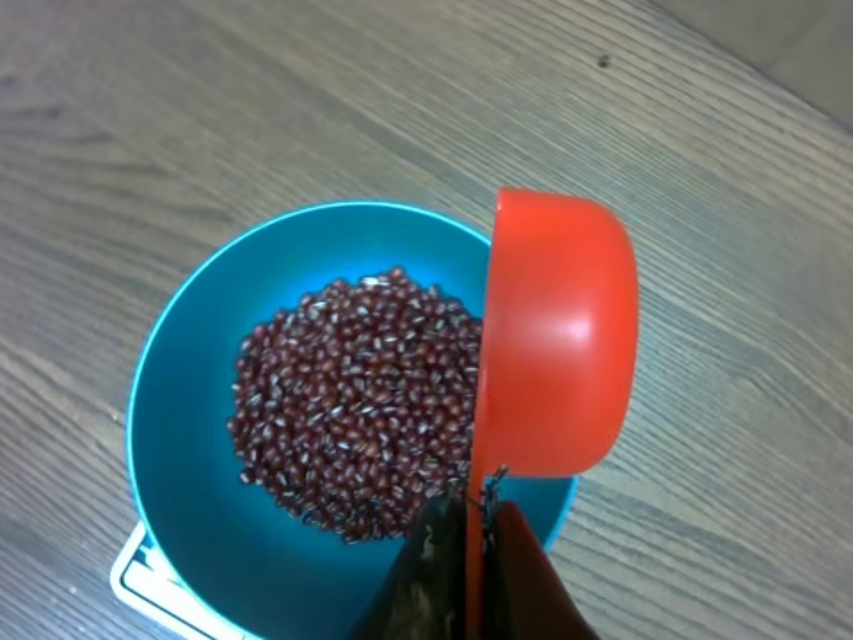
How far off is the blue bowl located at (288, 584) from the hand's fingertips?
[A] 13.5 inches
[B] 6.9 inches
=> [B] 6.9 inches
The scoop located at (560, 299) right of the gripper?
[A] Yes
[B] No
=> [A] Yes
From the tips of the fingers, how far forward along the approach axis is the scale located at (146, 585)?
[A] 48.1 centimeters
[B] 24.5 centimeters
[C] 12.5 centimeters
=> [C] 12.5 centimeters
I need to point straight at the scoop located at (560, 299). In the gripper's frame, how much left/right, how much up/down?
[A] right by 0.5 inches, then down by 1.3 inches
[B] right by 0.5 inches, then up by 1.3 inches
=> [B] right by 0.5 inches, then up by 1.3 inches
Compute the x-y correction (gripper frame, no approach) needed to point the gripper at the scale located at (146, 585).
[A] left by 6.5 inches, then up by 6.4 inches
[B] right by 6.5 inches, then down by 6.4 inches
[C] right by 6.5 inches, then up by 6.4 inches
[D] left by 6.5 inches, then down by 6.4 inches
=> [D] left by 6.5 inches, then down by 6.4 inches
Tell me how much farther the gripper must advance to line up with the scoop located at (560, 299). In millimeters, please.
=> 22 millimeters.
